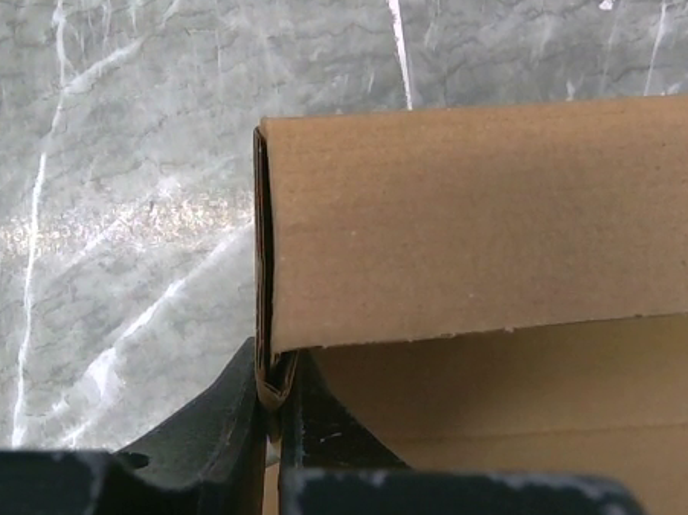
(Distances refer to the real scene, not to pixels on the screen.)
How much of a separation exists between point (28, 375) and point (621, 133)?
18.4cm

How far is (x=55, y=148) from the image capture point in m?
0.190

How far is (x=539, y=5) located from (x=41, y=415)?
21.3 centimetres

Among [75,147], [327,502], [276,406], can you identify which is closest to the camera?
[327,502]

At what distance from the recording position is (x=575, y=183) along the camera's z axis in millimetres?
111

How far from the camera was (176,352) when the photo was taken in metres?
0.194

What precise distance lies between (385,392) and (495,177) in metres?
0.098

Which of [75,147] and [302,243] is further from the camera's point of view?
[75,147]

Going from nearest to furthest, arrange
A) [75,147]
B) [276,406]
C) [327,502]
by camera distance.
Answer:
1. [327,502]
2. [276,406]
3. [75,147]

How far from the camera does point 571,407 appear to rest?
0.198m

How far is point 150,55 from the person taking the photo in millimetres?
192

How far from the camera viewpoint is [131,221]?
7.56 inches

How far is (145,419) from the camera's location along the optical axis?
0.193 meters

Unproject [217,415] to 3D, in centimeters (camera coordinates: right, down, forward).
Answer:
(-2.0, 2.5, 9.2)

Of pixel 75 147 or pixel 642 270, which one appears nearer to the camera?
pixel 642 270

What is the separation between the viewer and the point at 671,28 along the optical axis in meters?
0.206

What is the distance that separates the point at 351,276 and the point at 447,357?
10.0 centimetres

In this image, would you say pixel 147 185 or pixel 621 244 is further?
pixel 147 185

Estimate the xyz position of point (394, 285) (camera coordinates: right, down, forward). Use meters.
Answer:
(0.009, 0.005, 0.104)

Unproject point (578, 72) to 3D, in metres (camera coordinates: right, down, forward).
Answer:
(0.077, -0.061, 0.204)

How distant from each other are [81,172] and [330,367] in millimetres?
103

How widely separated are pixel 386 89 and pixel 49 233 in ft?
0.394

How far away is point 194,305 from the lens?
0.637 feet
